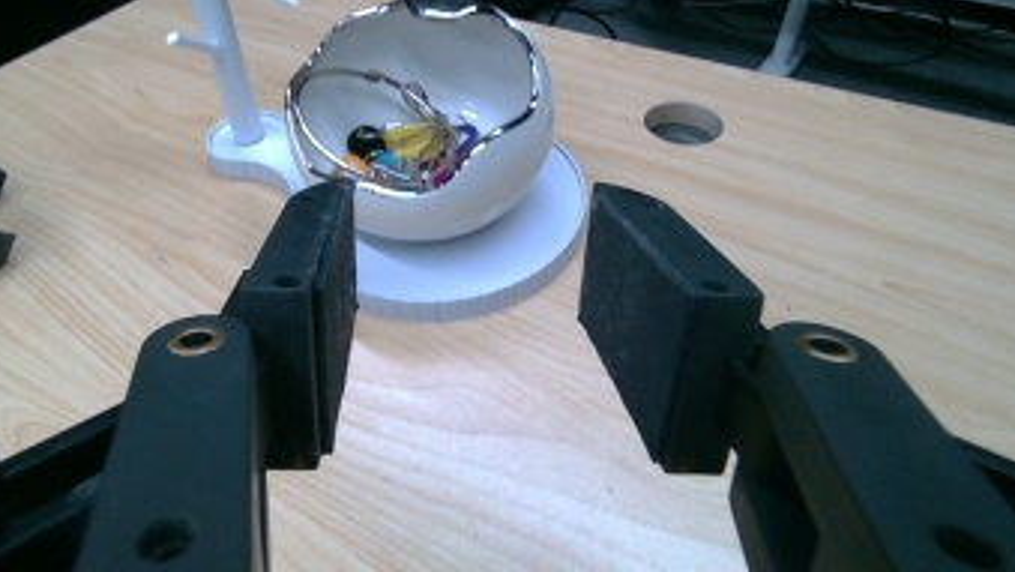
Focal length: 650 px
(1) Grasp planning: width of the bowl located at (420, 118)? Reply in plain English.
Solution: 12.5cm
